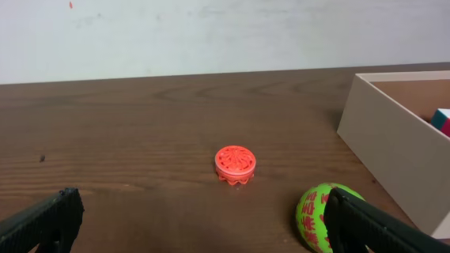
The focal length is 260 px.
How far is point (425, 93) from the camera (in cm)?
38.4
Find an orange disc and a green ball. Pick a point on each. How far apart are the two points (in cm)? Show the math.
Orange disc: pixel (234, 158), depth ≈ 33.3 cm
Green ball: pixel (311, 204), depth ≈ 23.2 cm
Difference across the image ≈ 6.2 cm
Depth difference = 33.3 - 23.2 = 10.1 cm
Straight-line distance = sqrt(difference across the image^2 + depth difference^2) = sqrt(6.2^2 + 10.1^2) = 11.9 cm
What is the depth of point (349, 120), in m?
0.38
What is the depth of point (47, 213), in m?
0.08
